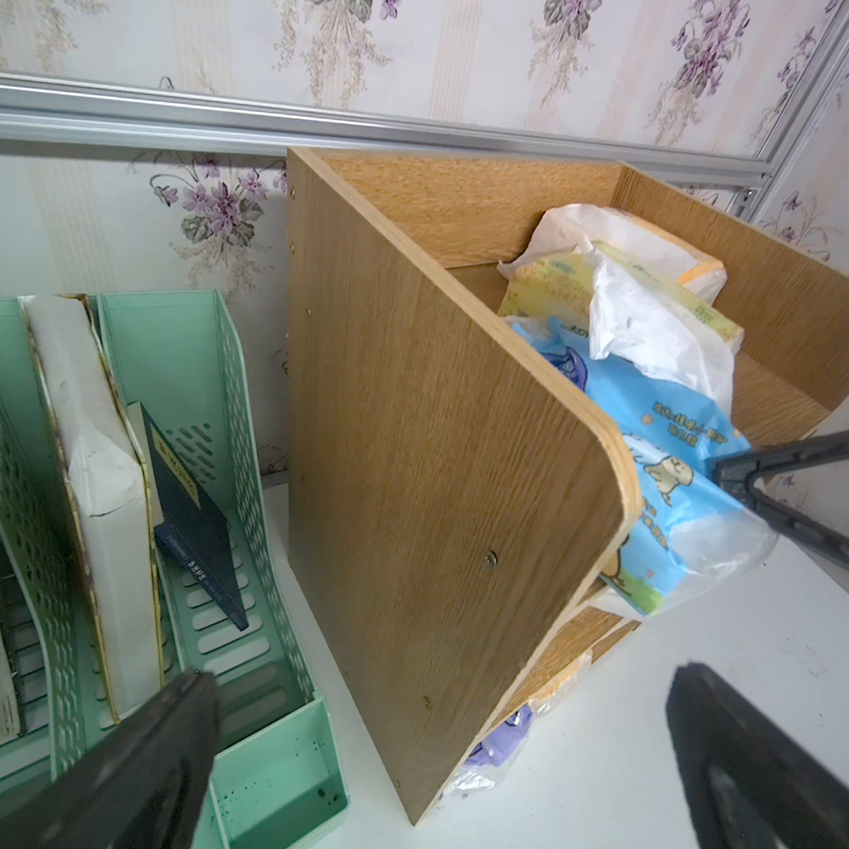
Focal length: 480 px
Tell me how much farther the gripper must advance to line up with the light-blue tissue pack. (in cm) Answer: 12.4 cm.
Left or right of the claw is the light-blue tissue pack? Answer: Right.
